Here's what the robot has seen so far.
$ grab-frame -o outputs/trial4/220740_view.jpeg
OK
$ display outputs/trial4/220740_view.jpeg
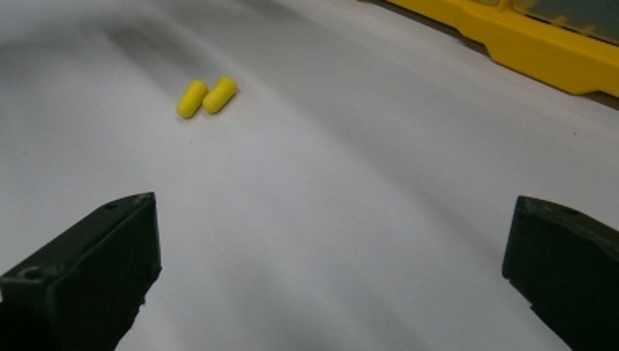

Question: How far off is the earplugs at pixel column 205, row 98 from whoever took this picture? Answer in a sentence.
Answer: I'd estimate 213 mm.

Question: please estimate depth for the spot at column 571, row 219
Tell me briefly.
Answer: Maybe 74 mm.

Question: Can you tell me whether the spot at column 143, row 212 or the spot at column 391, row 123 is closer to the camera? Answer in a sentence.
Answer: It looks like the spot at column 143, row 212 is nearer.

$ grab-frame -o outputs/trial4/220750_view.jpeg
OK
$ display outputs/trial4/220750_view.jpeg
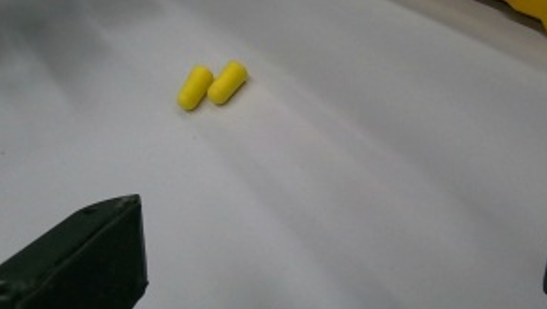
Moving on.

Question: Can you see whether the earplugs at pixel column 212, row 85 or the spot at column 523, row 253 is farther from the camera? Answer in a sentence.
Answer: The earplugs at pixel column 212, row 85, it's more distant.

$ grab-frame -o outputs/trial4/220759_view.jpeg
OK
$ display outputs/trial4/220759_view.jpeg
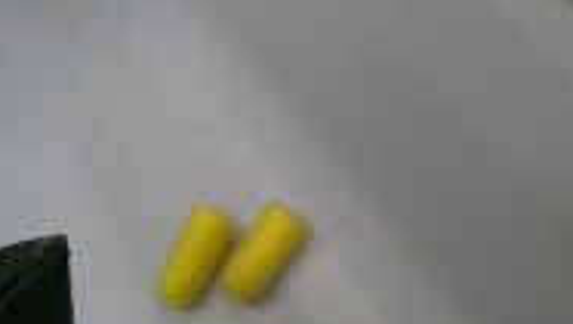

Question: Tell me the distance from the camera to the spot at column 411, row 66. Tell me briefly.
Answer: Around 201 mm.

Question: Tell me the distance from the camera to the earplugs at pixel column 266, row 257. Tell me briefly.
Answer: 162 mm.

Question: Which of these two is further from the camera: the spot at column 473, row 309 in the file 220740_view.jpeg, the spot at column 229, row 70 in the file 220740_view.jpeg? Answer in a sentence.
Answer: That's the spot at column 229, row 70 in the file 220740_view.jpeg.

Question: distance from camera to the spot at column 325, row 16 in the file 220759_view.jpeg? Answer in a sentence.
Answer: I'd say 217 mm.

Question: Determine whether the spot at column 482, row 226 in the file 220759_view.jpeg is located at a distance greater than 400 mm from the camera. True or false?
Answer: False.

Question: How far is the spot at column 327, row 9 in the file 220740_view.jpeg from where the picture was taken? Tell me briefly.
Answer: Approximately 287 mm.

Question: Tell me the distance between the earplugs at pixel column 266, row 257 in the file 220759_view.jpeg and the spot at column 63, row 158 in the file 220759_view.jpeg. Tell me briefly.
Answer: Estimated: 76 mm.

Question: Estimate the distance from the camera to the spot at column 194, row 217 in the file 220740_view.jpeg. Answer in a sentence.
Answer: Its depth is about 169 mm.

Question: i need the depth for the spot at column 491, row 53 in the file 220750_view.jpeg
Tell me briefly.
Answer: 211 mm from the camera.

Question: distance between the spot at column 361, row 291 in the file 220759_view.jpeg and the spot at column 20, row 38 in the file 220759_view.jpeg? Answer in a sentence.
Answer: My estimate is 147 mm.

